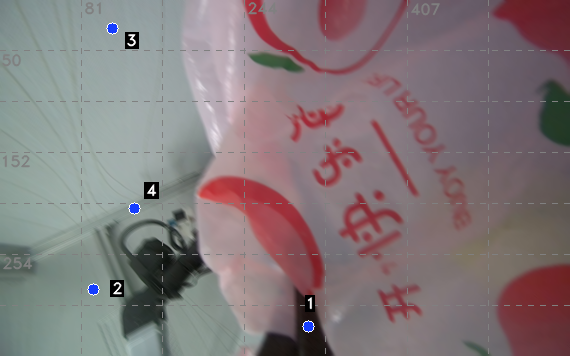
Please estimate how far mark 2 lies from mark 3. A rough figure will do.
Approximately 0.69 m
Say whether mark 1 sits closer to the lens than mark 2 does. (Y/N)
Y
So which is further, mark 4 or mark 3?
Mark 4
